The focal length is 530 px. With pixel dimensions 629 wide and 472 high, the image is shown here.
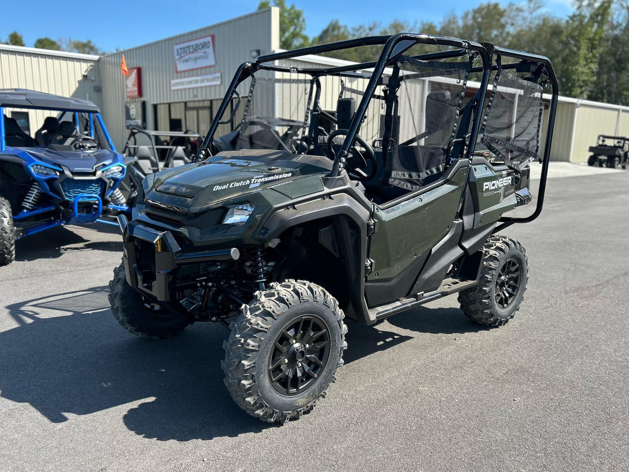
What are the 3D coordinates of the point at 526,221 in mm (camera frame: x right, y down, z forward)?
(2010, -141, 4959)

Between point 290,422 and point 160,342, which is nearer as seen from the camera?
point 290,422

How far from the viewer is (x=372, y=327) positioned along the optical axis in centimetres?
472

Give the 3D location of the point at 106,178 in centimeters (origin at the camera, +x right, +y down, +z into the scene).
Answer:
(-277, -76, 703)

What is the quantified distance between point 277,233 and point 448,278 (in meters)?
2.14

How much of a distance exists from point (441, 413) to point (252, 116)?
3776 millimetres

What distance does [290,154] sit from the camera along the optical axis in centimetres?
379

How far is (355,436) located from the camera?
3019mm

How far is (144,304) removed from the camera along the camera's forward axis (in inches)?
161

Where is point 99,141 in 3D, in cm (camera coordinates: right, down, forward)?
(-339, -149, 833)

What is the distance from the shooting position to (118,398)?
338 centimetres

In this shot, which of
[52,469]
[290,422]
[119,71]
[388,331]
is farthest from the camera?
[119,71]

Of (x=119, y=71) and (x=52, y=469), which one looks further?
(x=119, y=71)

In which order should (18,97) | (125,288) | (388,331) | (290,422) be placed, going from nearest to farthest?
1. (290,422)
2. (125,288)
3. (388,331)
4. (18,97)

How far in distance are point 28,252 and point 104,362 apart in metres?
4.07

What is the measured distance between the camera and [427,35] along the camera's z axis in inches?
142

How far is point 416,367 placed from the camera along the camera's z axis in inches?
155

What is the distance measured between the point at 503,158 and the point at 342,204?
7.30 ft

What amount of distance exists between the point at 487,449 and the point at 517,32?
228 feet

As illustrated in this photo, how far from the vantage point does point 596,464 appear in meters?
2.80

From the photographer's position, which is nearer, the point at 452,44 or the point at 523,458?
the point at 523,458

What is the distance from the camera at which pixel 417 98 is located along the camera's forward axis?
4.30 m

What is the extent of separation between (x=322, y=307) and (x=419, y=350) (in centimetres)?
140
